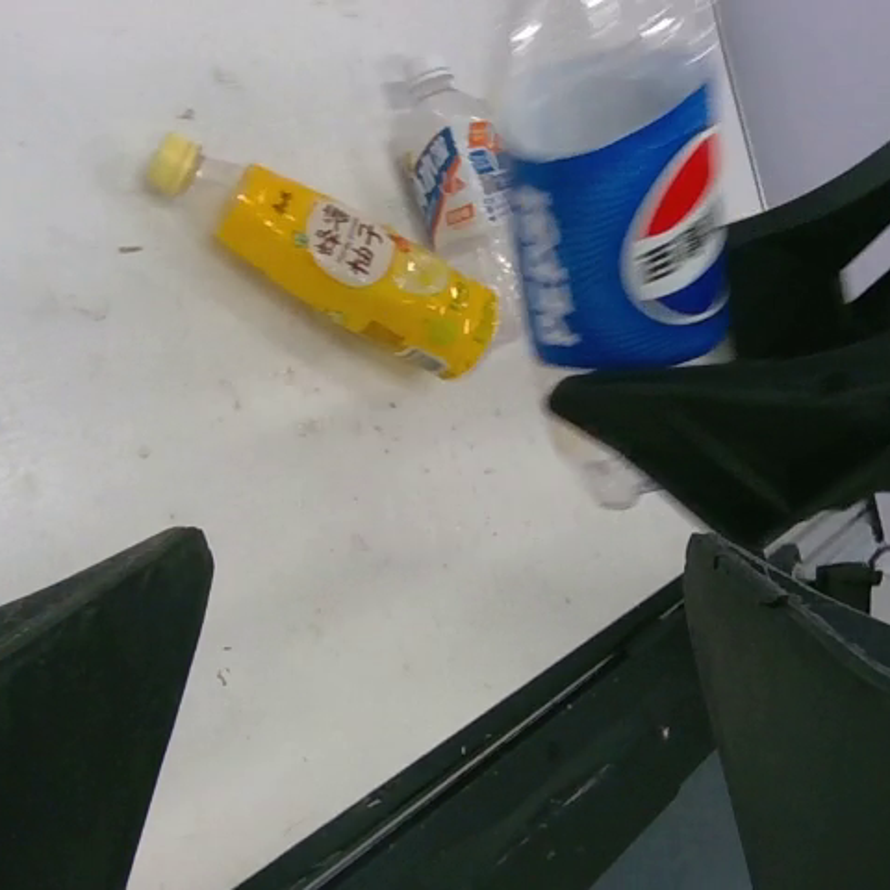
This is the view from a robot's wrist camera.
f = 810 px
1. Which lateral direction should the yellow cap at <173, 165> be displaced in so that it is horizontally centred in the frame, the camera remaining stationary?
right
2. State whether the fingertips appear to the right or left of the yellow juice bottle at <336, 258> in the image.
right
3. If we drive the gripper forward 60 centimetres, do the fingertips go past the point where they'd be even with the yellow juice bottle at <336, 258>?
yes
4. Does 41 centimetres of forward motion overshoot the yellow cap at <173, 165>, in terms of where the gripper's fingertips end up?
yes
